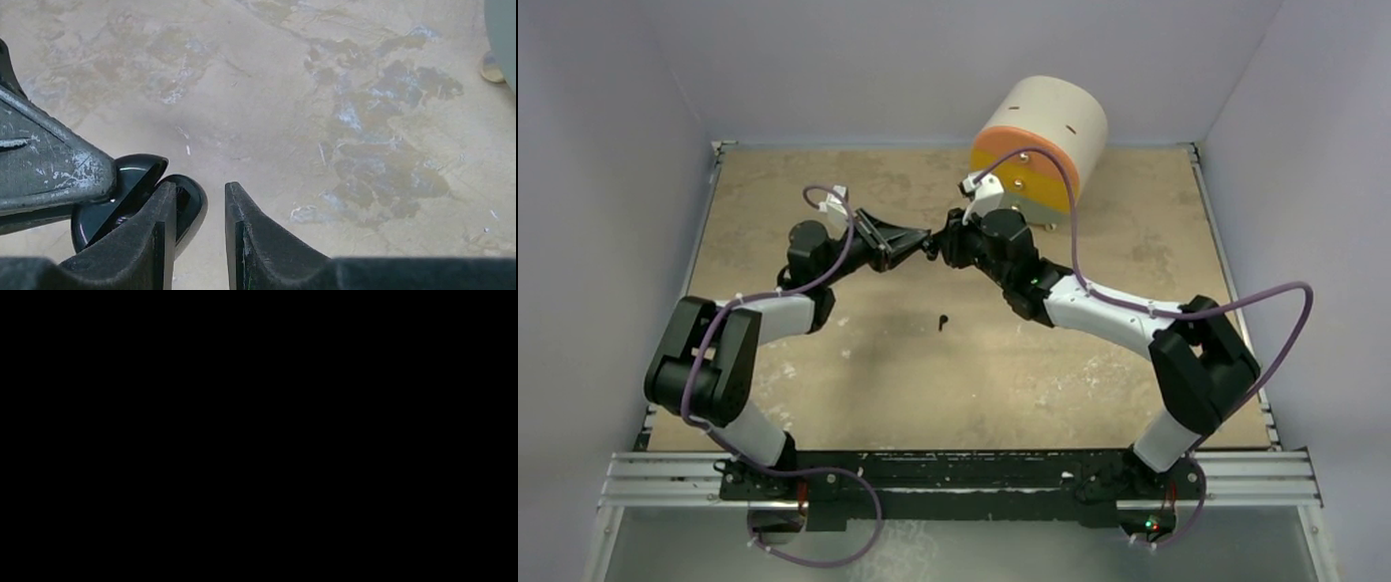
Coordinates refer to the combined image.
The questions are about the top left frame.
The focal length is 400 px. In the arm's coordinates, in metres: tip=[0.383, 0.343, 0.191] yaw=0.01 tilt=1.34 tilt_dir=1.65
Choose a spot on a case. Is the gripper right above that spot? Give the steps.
Case: pixel (192, 205)
Spot straight below the gripper: (200, 190)
Gap right in the image ~ -0.003 m
Gap up in the image ~ -0.006 m
Image right, in the arm's axes = (cos(yaw), sin(yaw)) = (cos(0.01), sin(0.01)) = (1.000, 0.010)
Image up, in the arm's axes = (-sin(yaw), cos(yaw)) = (-0.010, 1.000)
Move = gap right * image right + gap up * image up = -0.003 * (1.000, 0.010) + (-0.006) * (-0.010, 1.000) = (-0.003, -0.006) m
Goal = tip + move = (0.383, 0.343) + (-0.003, -0.006) = (0.380, 0.337) m
Distance to move = sqrt((-0.003)**2 + (-0.006)**2) = 0.007 m
Lined up (within 0.02 m)? 0.007 < 0.02, so yes
